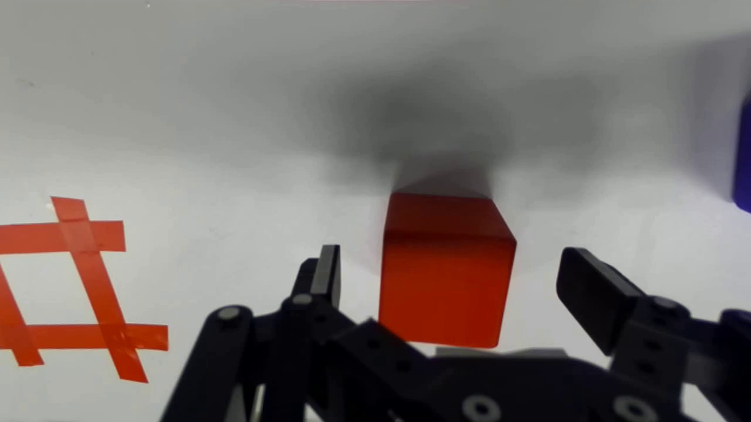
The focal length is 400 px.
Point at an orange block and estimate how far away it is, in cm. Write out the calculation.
Location: (447, 293)
Opposite edges: (382, 265), (510, 275)
Span in pixels = sqrt((510 - 382)^2 + (275 - 265)^2) = 128 px
Actual span ≈ 4.8 cm
Depth = focal length * actual span / span in pixels = 400 * 4.8 / 128 = 15.0 cm
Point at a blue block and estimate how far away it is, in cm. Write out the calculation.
Location: (746, 157)
Opposite edges: (741, 108), (741, 208)
Span in pixels = 208 - 108 = 100 px
Actual span ≈ 4.4 cm
Depth = focal length * actual span / span in pixels = 400 * 4.4 / 100 = 17.6 cm
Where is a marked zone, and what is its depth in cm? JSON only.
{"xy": [95, 275], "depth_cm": 23.1}
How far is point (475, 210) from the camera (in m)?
0.177
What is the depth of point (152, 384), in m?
0.256
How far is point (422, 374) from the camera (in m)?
0.081
